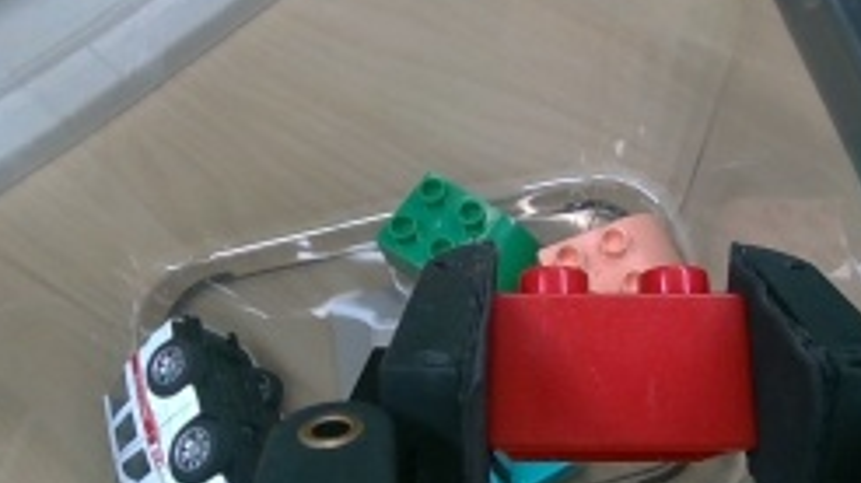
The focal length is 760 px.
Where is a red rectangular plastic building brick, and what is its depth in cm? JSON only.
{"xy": [617, 369], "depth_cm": 9.3}
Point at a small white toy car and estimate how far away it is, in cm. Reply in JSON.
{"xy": [197, 400], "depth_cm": 20.6}
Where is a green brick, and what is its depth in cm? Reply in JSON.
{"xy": [442, 218], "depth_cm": 25.6}
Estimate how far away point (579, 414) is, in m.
0.091
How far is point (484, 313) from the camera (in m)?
0.089
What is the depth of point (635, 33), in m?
0.230
